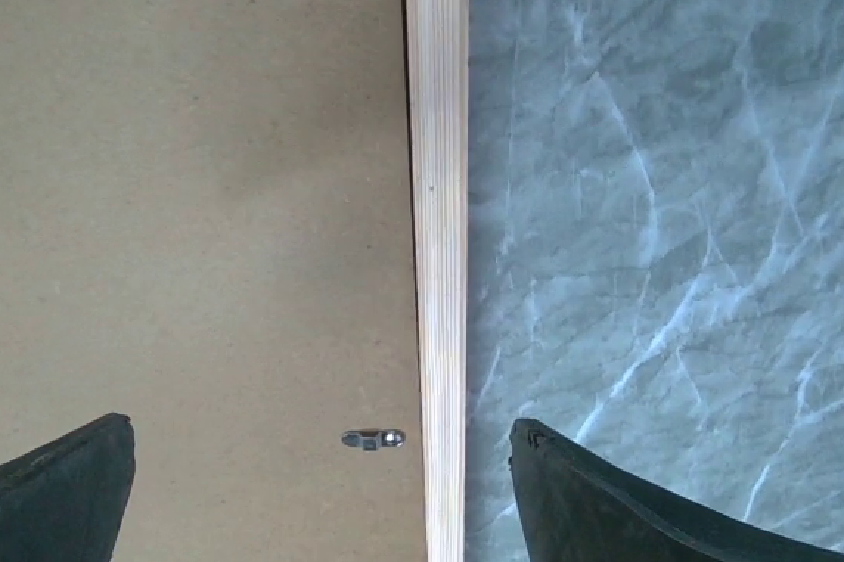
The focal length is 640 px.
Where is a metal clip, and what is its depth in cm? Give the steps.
Location: (372, 440)
Edges: (343, 440), (405, 440)
Size in pixels = 405 − 343 = 62 px
Physical size ≈ 2.5 cm
Distance = focal length × physical size / size in pixels = 640 × 2.5 / 62 = 25.8 cm
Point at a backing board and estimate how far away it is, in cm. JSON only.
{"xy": [59, 196], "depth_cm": 21.5}
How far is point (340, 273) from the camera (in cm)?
22.2
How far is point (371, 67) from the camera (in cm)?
18.5
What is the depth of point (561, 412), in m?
0.246
